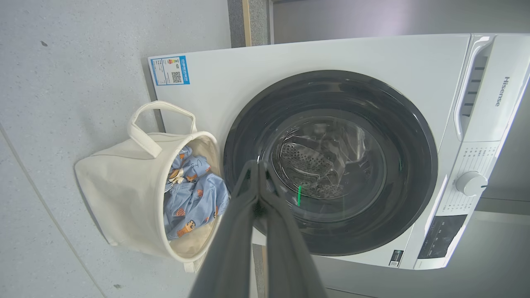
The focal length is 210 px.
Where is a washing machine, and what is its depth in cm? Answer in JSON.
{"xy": [374, 116], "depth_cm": 42.2}
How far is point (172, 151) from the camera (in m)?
0.37
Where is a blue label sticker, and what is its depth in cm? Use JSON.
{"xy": [170, 67], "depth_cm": 49.0}
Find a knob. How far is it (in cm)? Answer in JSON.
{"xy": [472, 182], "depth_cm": 43.2}
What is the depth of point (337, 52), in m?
0.40
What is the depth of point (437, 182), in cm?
45.7
